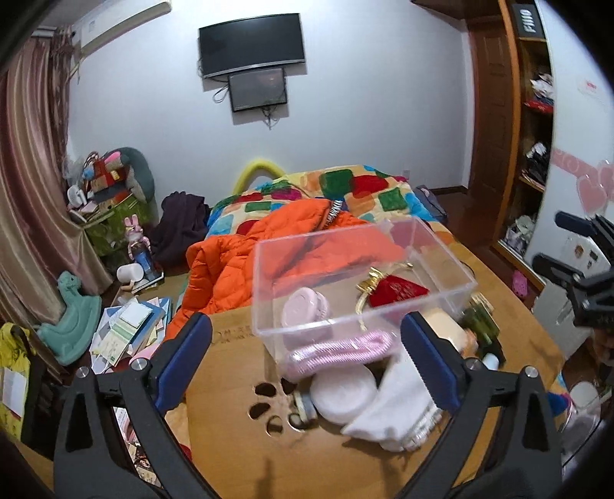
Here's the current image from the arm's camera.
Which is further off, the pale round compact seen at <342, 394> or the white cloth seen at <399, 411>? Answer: The pale round compact
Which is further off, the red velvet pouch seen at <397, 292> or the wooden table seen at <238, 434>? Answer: The red velvet pouch
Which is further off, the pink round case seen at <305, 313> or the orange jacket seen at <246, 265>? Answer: The orange jacket
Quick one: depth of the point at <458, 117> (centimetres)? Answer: 174.7 cm
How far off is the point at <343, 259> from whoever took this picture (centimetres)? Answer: 37.3 cm
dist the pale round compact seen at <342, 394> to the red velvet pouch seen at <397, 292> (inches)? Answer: 6.3 in
